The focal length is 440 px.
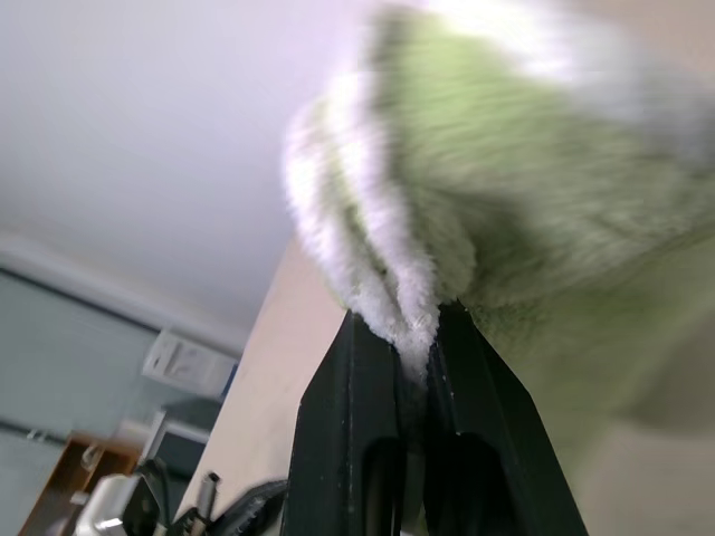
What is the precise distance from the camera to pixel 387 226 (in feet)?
0.235

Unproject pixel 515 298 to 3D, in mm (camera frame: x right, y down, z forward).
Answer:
(30, 6, 81)

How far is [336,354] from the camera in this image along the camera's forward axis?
0.224ft

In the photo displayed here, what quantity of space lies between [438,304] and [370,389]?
0.019 meters

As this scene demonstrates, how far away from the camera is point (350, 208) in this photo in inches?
2.88

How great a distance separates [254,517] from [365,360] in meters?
0.278

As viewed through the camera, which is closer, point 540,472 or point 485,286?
point 540,472

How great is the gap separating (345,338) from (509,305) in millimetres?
34

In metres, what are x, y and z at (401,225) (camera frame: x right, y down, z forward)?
(0.008, -0.007, 0.072)

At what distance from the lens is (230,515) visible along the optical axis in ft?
0.999

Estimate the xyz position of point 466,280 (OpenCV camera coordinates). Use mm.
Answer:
(19, 2, 73)

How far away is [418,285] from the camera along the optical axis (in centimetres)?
7.2

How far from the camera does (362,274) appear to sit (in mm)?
72

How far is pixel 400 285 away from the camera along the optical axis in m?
0.072

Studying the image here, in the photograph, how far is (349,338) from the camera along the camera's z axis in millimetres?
69

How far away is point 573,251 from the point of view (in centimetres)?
7.7

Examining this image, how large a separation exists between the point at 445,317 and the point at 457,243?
0.013 meters

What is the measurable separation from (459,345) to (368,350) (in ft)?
0.046

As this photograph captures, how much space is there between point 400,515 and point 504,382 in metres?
0.025

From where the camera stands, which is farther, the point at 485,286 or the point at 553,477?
the point at 485,286
